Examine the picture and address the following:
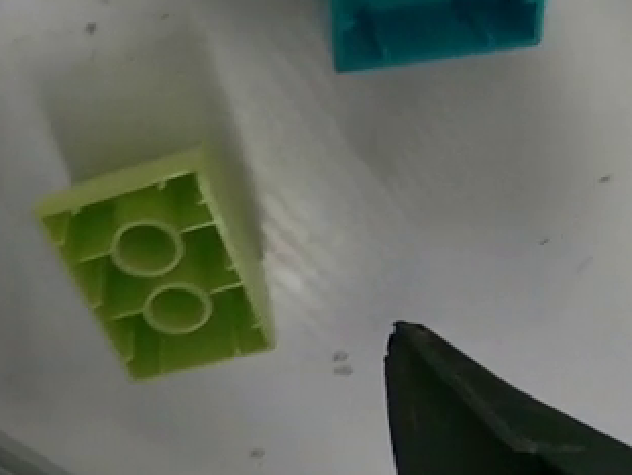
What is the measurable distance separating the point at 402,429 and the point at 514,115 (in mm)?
67

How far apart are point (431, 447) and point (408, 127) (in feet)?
0.225

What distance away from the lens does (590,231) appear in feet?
0.605

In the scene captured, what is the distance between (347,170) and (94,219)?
0.172ft

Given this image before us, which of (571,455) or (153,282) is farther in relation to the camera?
(153,282)

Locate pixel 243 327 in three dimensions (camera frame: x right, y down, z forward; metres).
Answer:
(-0.015, 0.018, 0.161)

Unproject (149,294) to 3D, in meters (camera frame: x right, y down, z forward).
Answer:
(-0.032, 0.011, 0.150)

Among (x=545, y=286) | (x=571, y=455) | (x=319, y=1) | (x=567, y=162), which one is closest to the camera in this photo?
(x=571, y=455)

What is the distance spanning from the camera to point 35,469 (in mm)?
215

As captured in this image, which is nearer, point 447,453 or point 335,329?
point 447,453

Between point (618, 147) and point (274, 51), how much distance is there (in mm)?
74

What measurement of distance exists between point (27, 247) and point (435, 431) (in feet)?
0.321

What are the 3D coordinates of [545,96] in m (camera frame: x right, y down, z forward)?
(0.043, -0.027, 0.161)

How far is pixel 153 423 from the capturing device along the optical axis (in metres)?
0.207

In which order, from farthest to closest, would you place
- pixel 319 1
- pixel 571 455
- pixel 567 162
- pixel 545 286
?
pixel 545 286, pixel 567 162, pixel 319 1, pixel 571 455

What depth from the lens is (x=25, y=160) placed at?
0.503 feet

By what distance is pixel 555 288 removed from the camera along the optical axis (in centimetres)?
19.4

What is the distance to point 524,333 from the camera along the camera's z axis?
20.2 centimetres

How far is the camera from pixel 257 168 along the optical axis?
0.162m

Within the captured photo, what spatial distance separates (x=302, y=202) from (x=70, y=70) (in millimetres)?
55

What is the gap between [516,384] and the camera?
0.701ft

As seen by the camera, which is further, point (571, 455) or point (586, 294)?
point (586, 294)

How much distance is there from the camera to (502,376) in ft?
0.692
